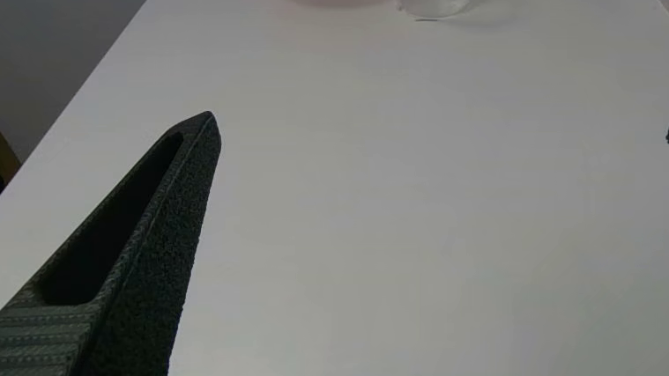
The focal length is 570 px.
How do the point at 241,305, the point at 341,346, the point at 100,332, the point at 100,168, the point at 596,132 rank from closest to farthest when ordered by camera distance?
the point at 100,332
the point at 341,346
the point at 241,305
the point at 596,132
the point at 100,168

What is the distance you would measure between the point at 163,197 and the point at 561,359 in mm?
226

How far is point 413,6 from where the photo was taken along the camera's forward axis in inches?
19.40

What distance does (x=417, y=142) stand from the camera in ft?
1.235

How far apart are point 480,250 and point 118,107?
0.966ft

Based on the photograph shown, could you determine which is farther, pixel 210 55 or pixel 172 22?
pixel 172 22

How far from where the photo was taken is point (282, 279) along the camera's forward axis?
0.315 metres

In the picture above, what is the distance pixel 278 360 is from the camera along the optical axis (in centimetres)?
28.3

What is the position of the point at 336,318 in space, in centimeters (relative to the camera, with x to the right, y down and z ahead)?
(0.2, 6.5, 29.4)

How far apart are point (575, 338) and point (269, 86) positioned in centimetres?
28.6

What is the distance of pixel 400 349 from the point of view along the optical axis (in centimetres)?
27.7

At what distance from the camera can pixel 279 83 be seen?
44.5cm

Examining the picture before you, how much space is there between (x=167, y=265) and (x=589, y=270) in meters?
0.254

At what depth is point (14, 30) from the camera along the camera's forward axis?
0.844 meters

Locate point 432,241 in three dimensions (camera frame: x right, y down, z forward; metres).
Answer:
(0.056, 0.030, 0.318)

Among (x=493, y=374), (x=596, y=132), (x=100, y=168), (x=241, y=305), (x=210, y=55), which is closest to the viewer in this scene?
(x=493, y=374)

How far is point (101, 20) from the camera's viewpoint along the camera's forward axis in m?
0.819

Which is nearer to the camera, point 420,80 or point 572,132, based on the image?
point 572,132

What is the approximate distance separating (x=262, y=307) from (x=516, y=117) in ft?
0.694

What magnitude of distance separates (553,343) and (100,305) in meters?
0.239

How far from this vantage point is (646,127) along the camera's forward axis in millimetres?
358

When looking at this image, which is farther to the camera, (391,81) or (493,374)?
(391,81)

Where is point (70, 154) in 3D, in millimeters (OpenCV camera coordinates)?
(-180, -24, 415)
